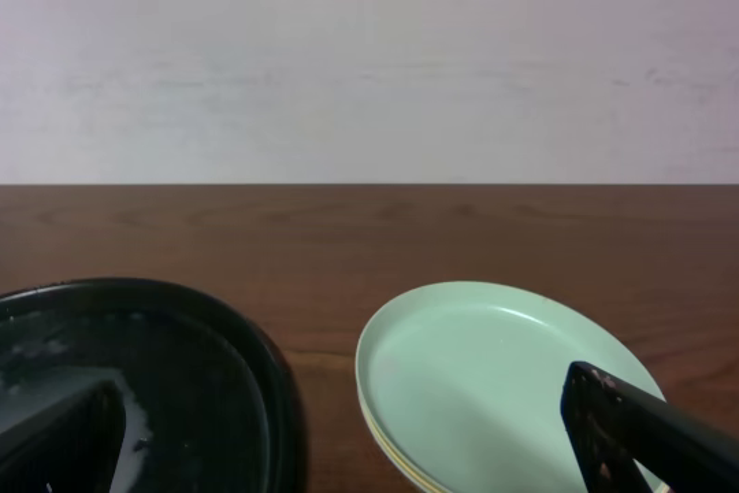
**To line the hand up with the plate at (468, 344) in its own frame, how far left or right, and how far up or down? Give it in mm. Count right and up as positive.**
[103, -135]

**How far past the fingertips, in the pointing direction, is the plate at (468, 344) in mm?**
200

